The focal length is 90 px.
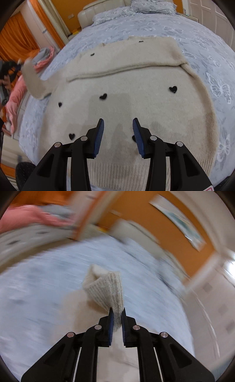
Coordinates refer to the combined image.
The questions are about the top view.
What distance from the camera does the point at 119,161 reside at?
0.478ft

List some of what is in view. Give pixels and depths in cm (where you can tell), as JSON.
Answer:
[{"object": "white wardrobe", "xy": [212, 19]}, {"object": "ribbed hem", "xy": [117, 173], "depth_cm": 13.3}, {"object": "blue butterfly bedspread", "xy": [198, 38]}, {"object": "cream headboard", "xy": [97, 10]}, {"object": "cream knit sweater", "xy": [132, 91], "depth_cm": 21.9}, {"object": "pillow", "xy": [152, 5]}]

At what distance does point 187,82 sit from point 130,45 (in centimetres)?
27.9

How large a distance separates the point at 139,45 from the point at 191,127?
1.141 feet

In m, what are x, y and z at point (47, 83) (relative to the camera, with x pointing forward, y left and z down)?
(0.430, 0.440, -0.101)

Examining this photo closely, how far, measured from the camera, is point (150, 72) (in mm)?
233

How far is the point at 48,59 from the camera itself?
1.228m

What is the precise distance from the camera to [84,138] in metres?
0.077

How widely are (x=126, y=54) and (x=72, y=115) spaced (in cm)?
28.0

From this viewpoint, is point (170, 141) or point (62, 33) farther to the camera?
point (62, 33)

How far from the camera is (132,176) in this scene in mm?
122

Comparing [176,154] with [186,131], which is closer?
[176,154]

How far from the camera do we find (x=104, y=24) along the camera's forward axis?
2.884 ft

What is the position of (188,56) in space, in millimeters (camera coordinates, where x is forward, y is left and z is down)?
(223, -250, -150)

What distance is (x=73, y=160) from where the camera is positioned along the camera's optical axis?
0.050m

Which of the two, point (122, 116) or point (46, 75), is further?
point (46, 75)

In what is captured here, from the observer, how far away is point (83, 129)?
20.5cm

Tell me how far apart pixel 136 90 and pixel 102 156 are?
168 mm
